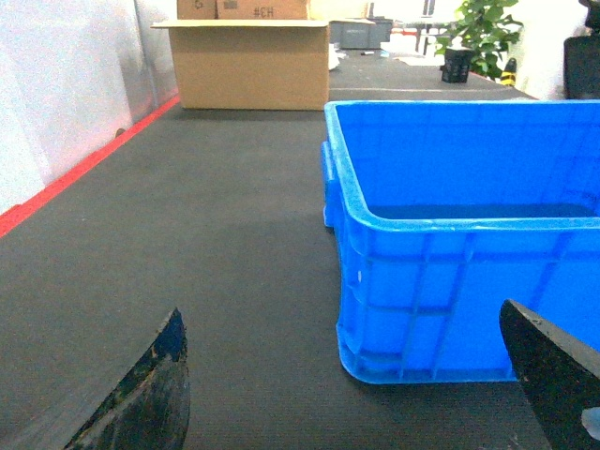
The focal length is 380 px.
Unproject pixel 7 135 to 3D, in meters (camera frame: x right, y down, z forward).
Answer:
(-0.506, -0.164, 0.632)

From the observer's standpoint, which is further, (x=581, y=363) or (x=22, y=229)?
(x=22, y=229)

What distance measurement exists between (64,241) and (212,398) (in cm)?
36.1

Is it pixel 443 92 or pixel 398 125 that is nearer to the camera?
pixel 398 125

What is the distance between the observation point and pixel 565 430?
7.9 cm

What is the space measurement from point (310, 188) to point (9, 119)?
522 millimetres

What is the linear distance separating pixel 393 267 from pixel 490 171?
0.377 metres

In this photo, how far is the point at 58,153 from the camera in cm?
75.2

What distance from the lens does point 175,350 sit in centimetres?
8.9

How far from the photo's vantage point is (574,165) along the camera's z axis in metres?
0.545

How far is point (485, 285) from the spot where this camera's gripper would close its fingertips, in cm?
20.2

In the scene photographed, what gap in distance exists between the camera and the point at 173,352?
88 millimetres

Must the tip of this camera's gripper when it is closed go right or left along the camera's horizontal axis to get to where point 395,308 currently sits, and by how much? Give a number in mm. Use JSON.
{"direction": "right", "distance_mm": 54}

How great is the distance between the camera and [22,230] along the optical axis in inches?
21.92

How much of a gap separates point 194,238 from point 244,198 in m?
0.138

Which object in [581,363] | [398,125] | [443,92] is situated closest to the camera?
[581,363]

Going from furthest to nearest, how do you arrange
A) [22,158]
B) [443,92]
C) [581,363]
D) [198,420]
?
[443,92]
[22,158]
[198,420]
[581,363]

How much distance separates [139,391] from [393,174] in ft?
1.686

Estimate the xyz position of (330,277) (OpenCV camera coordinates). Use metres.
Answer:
(0.025, 0.053, 0.457)

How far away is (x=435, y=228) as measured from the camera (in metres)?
0.232

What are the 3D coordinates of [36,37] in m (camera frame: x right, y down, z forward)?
(-0.502, -0.358, 0.692)

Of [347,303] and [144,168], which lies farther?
[144,168]

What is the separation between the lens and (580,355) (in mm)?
80

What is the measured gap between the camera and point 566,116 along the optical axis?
1.674ft

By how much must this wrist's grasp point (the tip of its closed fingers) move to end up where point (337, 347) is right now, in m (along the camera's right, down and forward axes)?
(0.018, 0.088, 0.266)

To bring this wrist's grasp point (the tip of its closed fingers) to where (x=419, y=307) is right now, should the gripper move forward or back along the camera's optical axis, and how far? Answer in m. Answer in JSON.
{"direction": "forward", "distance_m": 0.180}

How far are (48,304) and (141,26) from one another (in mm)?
948
